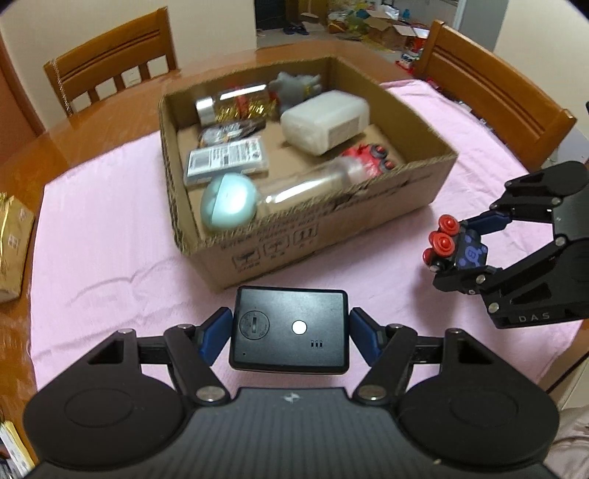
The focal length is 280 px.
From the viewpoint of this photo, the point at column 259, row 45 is 2.265 m away.
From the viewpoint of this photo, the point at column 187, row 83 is 0.421 m away.
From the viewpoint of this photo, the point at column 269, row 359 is 0.135 m away.
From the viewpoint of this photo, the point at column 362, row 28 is 2.390 m away.
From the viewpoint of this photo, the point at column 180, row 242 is 0.166 m away.
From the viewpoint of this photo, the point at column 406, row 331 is 0.097 m away.
